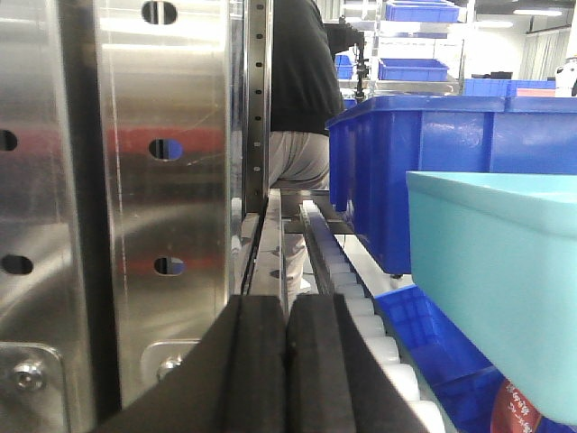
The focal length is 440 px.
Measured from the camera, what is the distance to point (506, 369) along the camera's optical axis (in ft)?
0.822

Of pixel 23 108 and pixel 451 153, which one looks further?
pixel 451 153

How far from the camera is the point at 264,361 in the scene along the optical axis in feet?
0.283

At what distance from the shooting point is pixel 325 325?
96 mm

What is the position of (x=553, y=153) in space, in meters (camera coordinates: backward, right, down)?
(-0.432, 0.266, -0.041)

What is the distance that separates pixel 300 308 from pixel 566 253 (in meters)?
0.159

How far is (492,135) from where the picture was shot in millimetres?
422

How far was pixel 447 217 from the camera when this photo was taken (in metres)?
0.319

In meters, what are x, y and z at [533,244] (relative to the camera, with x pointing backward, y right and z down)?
(-0.219, 0.125, 0.024)

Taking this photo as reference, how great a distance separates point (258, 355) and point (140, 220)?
11.5 centimetres

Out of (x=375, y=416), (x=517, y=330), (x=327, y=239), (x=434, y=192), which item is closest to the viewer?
(x=375, y=416)

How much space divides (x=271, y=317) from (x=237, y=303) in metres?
0.011

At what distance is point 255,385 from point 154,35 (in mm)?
138

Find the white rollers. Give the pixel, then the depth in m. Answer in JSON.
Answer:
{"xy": [352, 289], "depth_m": 0.419}

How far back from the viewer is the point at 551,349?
210 mm

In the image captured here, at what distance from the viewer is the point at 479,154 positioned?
0.427 metres

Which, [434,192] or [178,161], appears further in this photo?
[434,192]

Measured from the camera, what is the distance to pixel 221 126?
0.179m
